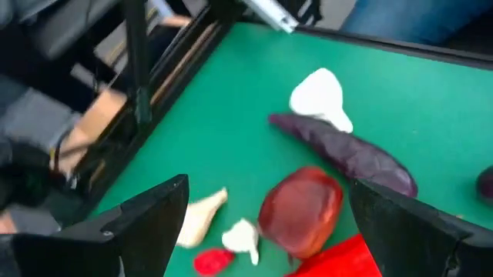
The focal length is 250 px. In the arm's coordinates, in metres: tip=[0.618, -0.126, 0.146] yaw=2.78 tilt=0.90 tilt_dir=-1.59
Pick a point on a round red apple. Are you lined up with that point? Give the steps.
Round red apple: at (301, 213)
Spot straight below the gripper: (312, 222)
Gap right in the picture ≈ -0.007 m
Gap up in the picture ≈ 0.007 m
Picture right, in the arm's axes = (cos(yaw), sin(yaw)) = (cos(2.78), sin(2.78)) = (-0.935, 0.354)
Picture up, in the arm's axes = (-sin(yaw), cos(yaw)) = (-0.354, -0.935)
Move = gap right × picture right + gap up × picture up = -0.007 × (-0.935, 0.354) + 0.007 × (-0.354, -0.935) = (0.004, -0.009) m
Target = tip + move = (0.618, -0.126) + (0.004, -0.009) = (0.622, -0.135) m
Length of the move = √(0.004² + (-0.009)²) = 0.010 m
Lined up (within 0.02 m)? 0.010 < 0.02, so yes
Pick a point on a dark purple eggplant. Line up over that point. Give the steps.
Dark purple eggplant: at (344, 151)
Spot straight below the gripper: (312, 222)
Gap right in the picture ≈ 0.033 m
Gap up in the picture ≈ 0.063 m
Picture right, in the arm's axes = (cos(yaw), sin(yaw)) = (cos(2.78), sin(2.78)) = (-0.935, 0.354)
Picture up, in the arm's axes = (-sin(yaw), cos(yaw)) = (-0.354, -0.935)
Move = gap right × picture right + gap up × picture up = 0.033 × (-0.935, 0.354) + 0.063 × (-0.354, -0.935) = (-0.053, -0.047) m
Target = tip + move = (0.618, -0.126) + (-0.053, -0.047) = (0.565, -0.173) m
Length of the move = √((-0.053)² + (-0.047)²) = 0.071 m
Lined up before moving (within 0.02 m)? 0.071 ≥ 0.02, so no
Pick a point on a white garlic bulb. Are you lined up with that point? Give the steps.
White garlic bulb: at (321, 98)
Spot straight below the gripper: (312, 222)
Gap right in the picture ≈ 0.021 m
Gap up in the picture ≈ 0.120 m
Picture right, in the arm's axes = (cos(yaw), sin(yaw)) = (cos(2.78), sin(2.78)) = (-0.935, 0.354)
Picture up, in the arm's axes = (-sin(yaw), cos(yaw)) = (-0.354, -0.935)
Move = gap right × picture right + gap up × picture up = 0.021 × (-0.935, 0.354) + 0.120 × (-0.354, -0.935) = (-0.062, -0.105) m
Target = tip + move = (0.618, -0.126) + (-0.062, -0.105) = (0.556, -0.231) m
Length of the move = √((-0.062)² + (-0.105)²) = 0.122 m
Lined up (within 0.02 m)? 0.122 ≥ 0.02, so no
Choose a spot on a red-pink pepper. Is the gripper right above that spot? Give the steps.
Red-pink pepper: at (347, 260)
Spot straight below the gripper: (312, 222)
Gap right in the picture ≈ 0.020 m
Gap up in the picture ≈ -0.027 m
Picture right, in the arm's axes = (cos(yaw), sin(yaw)) = (cos(2.78), sin(2.78)) = (-0.935, 0.354)
Picture up, in the arm's axes = (-sin(yaw), cos(yaw)) = (-0.354, -0.935)
Move = gap right × picture right + gap up × picture up = 0.020 × (-0.935, 0.354) + (-0.027) × (-0.354, -0.935) = (-0.009, 0.032) m
Target = tip + move = (0.618, -0.126) + (-0.009, 0.032) = (0.609, -0.094) m
Length of the move = √((-0.009)² + 0.032²) = 0.033 m
Lined up (within 0.02 m)? 0.033 ≥ 0.02, so no
